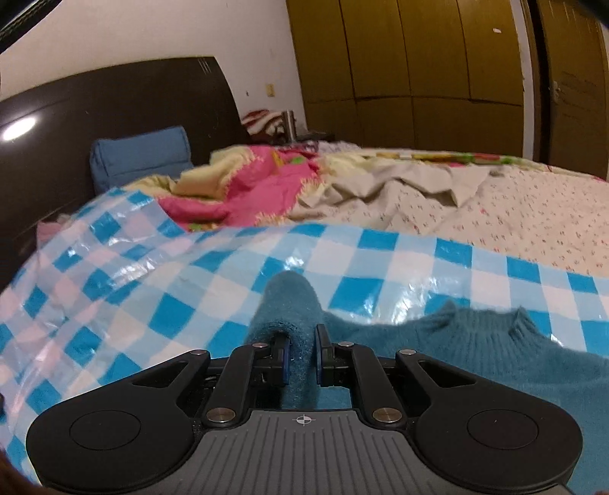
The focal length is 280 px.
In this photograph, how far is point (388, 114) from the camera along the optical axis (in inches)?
69.05

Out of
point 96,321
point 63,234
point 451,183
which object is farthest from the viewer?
point 451,183

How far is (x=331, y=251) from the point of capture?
396mm

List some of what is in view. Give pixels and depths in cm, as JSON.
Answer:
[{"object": "pink blanket", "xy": [259, 187], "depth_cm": 65.6}, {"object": "knitted collar", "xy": [518, 324], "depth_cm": 23.6}, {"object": "wardrobe", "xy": [419, 69], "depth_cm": 146.4}, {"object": "blue pillow", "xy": [141, 158], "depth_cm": 71.9}]

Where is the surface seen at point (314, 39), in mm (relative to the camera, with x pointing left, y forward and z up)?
(-62, 1626, 1665)

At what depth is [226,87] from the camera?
112.7 centimetres

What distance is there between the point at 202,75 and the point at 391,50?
4.242 feet

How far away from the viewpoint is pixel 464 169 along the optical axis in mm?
671

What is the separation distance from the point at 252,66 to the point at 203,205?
131.6 centimetres

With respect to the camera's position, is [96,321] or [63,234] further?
[63,234]

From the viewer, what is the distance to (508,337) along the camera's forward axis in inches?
9.05

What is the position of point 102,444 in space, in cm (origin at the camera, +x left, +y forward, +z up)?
(4.1, 3.7, -3.7)

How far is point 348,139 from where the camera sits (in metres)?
1.996

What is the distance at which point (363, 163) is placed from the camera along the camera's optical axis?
83.2 centimetres

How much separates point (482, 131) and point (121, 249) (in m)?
2.070

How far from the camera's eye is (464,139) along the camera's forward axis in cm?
159.8

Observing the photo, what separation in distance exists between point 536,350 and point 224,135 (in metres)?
1.290
